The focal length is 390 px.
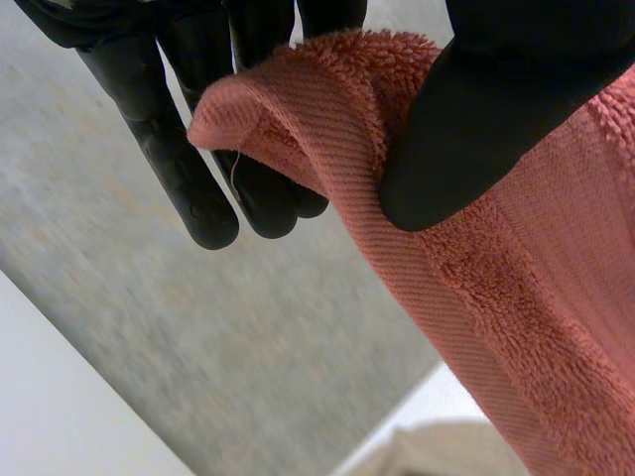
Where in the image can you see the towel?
(328,108)

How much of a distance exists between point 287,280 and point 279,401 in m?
0.209

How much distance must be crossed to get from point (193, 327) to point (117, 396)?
0.519ft

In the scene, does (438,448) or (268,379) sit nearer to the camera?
(438,448)

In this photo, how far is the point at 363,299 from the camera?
69.7cm

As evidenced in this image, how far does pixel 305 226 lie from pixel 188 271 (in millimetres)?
215

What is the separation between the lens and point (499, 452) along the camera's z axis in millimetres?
412

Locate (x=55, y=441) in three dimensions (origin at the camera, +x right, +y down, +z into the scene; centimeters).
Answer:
(-32.7, 24.9, 48.0)

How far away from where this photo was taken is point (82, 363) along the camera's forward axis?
625 mm

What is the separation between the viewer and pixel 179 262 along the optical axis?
0.663 meters

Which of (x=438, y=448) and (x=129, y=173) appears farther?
(x=129, y=173)

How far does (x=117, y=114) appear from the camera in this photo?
2.184 ft

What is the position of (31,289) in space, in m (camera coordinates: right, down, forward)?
(-0.471, 0.078, 0.633)

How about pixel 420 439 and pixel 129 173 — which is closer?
pixel 420 439

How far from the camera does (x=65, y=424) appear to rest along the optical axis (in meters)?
0.510

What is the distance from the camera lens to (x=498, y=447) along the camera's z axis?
422 mm

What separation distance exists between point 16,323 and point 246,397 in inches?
14.46

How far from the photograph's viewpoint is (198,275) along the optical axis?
2.182ft
